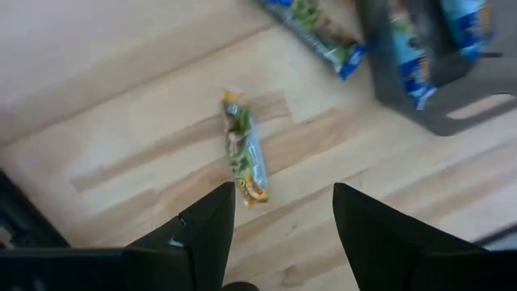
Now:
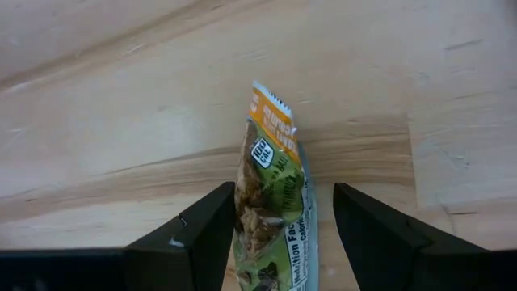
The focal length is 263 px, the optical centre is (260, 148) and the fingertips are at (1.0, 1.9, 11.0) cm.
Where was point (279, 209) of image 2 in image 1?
[242, 130]
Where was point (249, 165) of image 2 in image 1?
[229, 115]
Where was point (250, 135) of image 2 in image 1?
[225, 104]
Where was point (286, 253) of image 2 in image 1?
[249, 152]
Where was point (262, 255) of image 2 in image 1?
[239, 154]
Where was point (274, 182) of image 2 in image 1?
[239, 117]
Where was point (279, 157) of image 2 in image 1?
[240, 108]
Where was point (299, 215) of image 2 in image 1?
[251, 134]
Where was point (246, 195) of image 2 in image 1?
[229, 128]
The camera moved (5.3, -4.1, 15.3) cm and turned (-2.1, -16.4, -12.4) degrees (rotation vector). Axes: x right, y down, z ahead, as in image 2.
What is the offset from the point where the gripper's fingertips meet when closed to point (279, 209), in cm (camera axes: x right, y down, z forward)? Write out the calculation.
In image 1: (242, 130)
Lens distortion: small
Corrected for the turn = (242, 130) rotated by (2.1, 16.4, 12.4) degrees = (323, 125)
Disparity in y = 125 - 209 = -84 px
Pixels from centre = 125 - 148 = -23 px
Depth = (focal length * move down - pixels from centre * move ahead) / disparity = (263 * (-4.1) - (-23) * 15.3) / (-84) = (-1078.3 - (-351.9)) / (-84) = -726.4 / (-84) = 8.6 cm
Right of the camera = (x - centre x) * depth / focal length = (279 - 260) * 8.6 / 263 = 0.6 cm
Down from the camera = (y - centre y) * depth / focal length = (209 - 148) * 8.6 / 263 = 2.0 cm
Offset = (right, down, depth) - fingertips = (0.6, 2.0, 8.6) - (1.0, 1.9, 11.0) = (-0.4, 0.1, -2.4) cm
Is that point where the fingertips would close? yes
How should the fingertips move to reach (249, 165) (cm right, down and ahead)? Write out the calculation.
In image 1: (229, 115)
Lens distortion: small
Corrected for the turn = (229, 115) rotated by (2.1, 16.4, 12.4) degrees = (313, 107)
Disparity in x = 313 - 249 = 64 px
Pixels from centre = 313 - 260 = 53 px
Depth = (focal length * move right - pixels from centre * move ahead) / disparity = (263 * 5.3 - 53 * 15.3) / 64 = (1393.9 - 810.9) / 64 = 583 / 64 = 9.1 cm
Right of the camera = (x - centre x) * depth / focal length = (249 - 260) * 9.1 / 263 = -0.4 cm
Down from the camera = (y - centre y) * depth / focal length = (165 - 148) * 9.1 / 263 = 0.6 cm
Offset = (right, down, depth) - fingertips = (-0.4, 0.6, 9.1) - (1.0, 1.9, 11.0) = (-1.4, -1.3, -1.9) cm
Is that point where the fingertips would close? no
